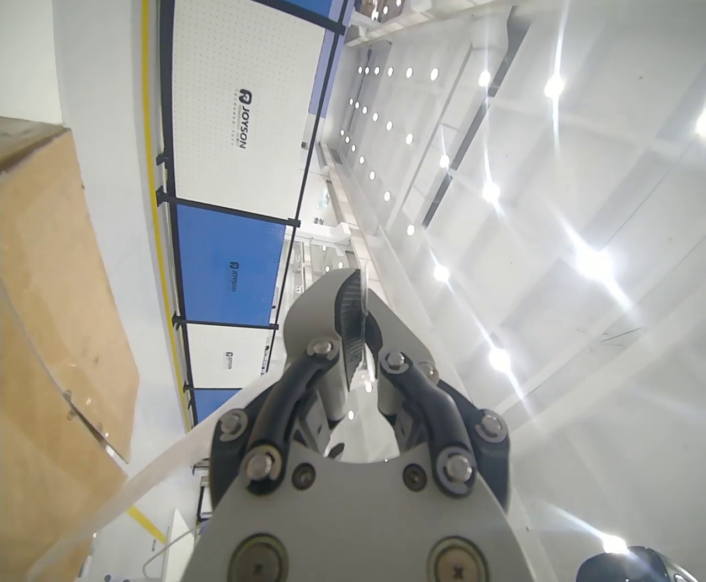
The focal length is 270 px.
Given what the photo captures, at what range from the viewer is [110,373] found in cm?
24.8

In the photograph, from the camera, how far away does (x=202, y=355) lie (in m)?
3.29

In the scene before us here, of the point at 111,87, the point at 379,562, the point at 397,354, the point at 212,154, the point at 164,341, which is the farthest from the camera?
the point at 164,341

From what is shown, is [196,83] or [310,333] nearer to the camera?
[310,333]

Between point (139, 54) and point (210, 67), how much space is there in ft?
1.34

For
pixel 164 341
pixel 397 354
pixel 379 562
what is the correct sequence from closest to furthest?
pixel 379 562 → pixel 397 354 → pixel 164 341

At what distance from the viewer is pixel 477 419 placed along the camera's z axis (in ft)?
0.24

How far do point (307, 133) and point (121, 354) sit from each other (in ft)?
7.23

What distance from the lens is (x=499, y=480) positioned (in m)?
0.06

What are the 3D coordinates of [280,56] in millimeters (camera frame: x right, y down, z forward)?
(-547, -1586, 1699)

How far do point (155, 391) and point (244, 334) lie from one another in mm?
1027

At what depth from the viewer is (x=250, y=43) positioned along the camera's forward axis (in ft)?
5.32

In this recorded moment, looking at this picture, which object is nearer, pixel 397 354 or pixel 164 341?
pixel 397 354

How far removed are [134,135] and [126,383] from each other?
209.1 cm

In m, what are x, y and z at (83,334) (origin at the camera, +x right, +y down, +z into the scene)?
(-0.226, 0.036, 0.201)

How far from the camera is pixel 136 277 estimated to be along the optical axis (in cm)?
192.4

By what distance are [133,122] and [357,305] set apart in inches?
90.54

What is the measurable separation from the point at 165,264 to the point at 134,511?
2.26 m

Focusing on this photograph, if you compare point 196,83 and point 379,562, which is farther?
point 196,83

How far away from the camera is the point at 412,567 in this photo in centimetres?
4.6

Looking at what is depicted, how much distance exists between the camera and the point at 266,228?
96.00 inches

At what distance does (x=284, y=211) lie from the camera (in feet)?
7.79

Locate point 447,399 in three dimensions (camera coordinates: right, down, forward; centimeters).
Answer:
(2.5, 3.2, 7.6)
